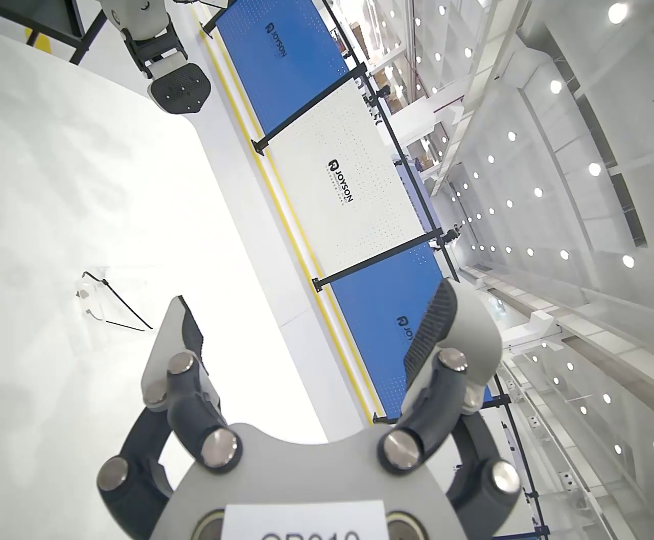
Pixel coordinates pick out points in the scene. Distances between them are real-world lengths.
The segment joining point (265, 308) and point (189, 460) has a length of 12 in.
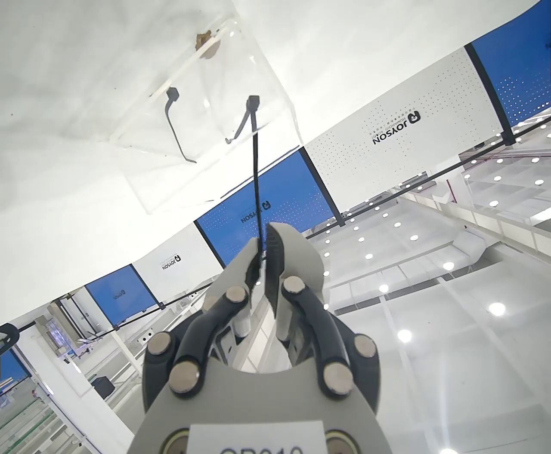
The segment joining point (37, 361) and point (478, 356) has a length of 292 in.
